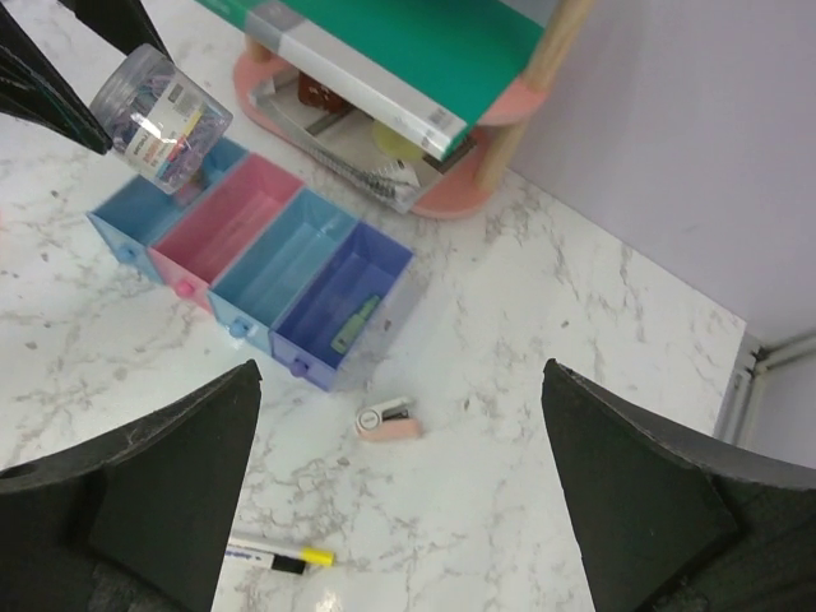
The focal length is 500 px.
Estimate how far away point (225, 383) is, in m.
0.127
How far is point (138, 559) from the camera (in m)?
0.083
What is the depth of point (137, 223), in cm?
56.3
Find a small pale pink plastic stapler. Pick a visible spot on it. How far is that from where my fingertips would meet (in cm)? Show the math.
Where the fingertips would meet: at (399, 376), depth ≈ 14.9 cm
Small pale pink plastic stapler: at (384, 421), depth ≈ 51.5 cm
Forward = object depth - fingertip depth = 51.5 - 14.9 = 36.6 cm
Right of the fingertips ≈ -2.0 cm
Down from the fingertips ≈ 9.7 cm
Total distance = √(forward² + right² + down²) = √(36.6² + (-2.0)² + 9.7²) = 37.9 cm
